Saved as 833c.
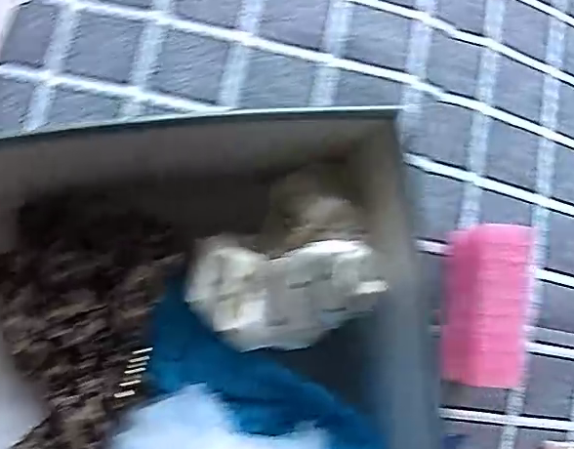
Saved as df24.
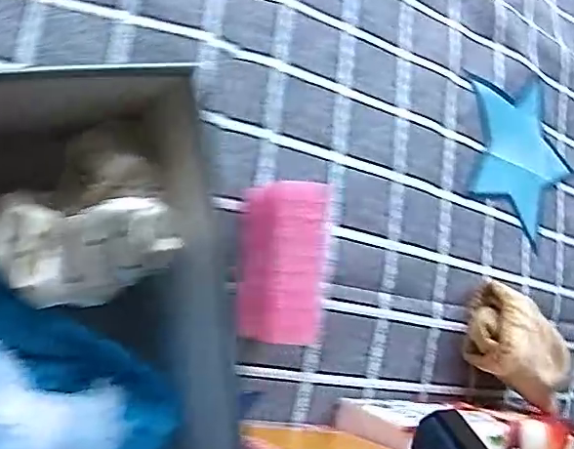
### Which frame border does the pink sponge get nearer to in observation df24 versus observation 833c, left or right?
left

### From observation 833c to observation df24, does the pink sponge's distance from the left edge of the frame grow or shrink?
shrink

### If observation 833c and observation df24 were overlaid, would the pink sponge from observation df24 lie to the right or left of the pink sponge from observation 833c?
left

